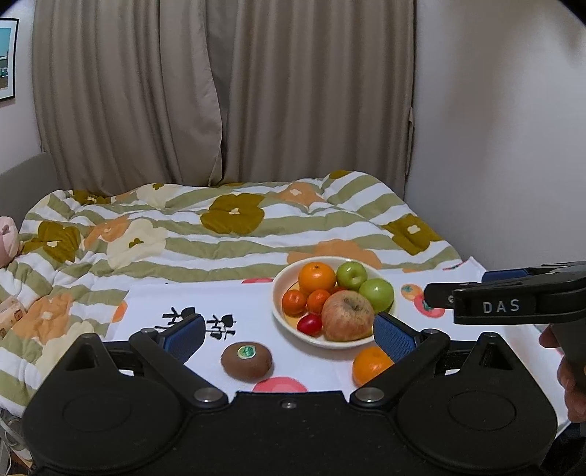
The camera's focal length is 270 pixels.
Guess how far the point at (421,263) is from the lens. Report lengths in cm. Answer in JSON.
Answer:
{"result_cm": 81}
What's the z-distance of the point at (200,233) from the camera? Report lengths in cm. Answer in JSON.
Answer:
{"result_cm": 98}
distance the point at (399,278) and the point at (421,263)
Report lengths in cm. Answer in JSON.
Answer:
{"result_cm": 38}
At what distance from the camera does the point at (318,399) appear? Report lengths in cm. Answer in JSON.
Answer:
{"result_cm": 6}
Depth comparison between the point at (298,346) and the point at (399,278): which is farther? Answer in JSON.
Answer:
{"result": "point at (399,278)"}
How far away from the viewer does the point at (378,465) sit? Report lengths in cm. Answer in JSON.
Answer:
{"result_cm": 4}
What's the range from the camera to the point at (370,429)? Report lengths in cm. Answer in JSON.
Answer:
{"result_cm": 5}
